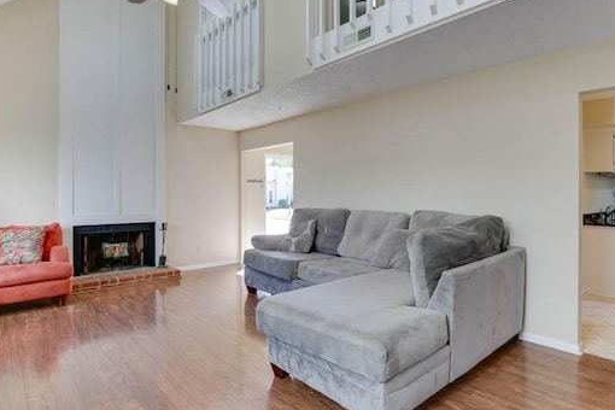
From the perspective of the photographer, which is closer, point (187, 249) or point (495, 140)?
point (495, 140)

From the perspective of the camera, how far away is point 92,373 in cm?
258

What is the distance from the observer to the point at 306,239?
4460 millimetres

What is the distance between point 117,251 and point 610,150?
673cm

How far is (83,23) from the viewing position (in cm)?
523

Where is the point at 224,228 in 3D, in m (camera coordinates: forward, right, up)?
(6.58, -1.44, -0.42)

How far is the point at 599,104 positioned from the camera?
162 inches

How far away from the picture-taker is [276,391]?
2.29 metres

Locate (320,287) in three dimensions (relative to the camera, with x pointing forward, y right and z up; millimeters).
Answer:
(2642, 95, -592)

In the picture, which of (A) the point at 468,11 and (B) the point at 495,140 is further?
(B) the point at 495,140

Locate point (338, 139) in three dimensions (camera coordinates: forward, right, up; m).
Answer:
(4.80, 0.41, 0.85)

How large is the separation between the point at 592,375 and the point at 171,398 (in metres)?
2.72

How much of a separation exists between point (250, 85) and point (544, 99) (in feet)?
9.50

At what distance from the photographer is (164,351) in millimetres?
2917

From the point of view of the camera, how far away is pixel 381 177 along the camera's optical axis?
427 centimetres

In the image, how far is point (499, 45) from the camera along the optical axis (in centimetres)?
273

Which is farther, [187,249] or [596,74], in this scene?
[187,249]

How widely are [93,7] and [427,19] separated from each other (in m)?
4.96

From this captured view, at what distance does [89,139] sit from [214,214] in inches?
83.9

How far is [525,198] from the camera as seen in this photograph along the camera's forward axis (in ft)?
9.91

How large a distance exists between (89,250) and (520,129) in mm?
5635

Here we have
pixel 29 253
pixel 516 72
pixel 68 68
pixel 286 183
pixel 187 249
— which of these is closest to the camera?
pixel 516 72

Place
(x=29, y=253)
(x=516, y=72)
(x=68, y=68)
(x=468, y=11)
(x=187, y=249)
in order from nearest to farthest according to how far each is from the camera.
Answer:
(x=468, y=11) → (x=516, y=72) → (x=29, y=253) → (x=68, y=68) → (x=187, y=249)
